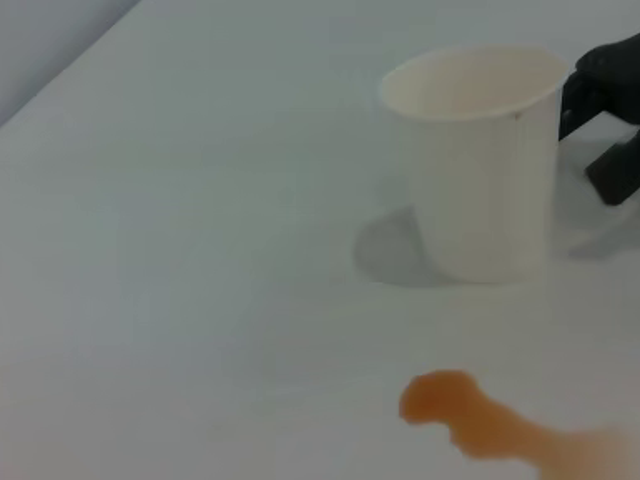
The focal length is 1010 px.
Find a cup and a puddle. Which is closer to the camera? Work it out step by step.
Cup: pixel (479, 156), depth ≈ 37.2 cm
Puddle: pixel (526, 442), depth ≈ 33.1 cm
Depths: 33.1 < 37.2
Closer to the camera: puddle
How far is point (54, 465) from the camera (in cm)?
36.2
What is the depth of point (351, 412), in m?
0.358
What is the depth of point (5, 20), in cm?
68.7
